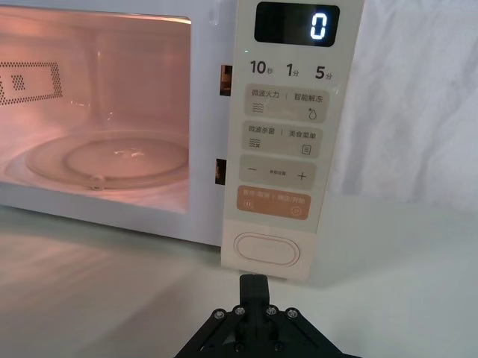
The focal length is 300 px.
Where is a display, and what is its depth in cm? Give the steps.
Pixel: (282, 22)
Edge pixels: (256, 22), (337, 26)
Apparent size = √((337 - 256)² + (26 - 22)²) = 81 px
Physical size ≈ 5.2 cm
Distance from the camera = focal length · physical size / apparent size = 300 · 5.2 / 81 = 19.3 cm
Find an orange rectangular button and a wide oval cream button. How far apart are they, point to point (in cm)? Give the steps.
Orange rectangular button: pixel (286, 204), depth ≈ 23.9 cm
Wide oval cream button: pixel (259, 247), depth ≈ 26.0 cm
Gap across the image ≈ 4.5 cm
Depth gap = 26.0 - 23.9 = 2.1 cm
Distance = √(gap across the image² + depth gap²) = √(4.5² + 2.1²) = 5.0 cm
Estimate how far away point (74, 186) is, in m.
0.32
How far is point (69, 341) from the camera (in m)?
0.21
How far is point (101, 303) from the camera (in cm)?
24.1
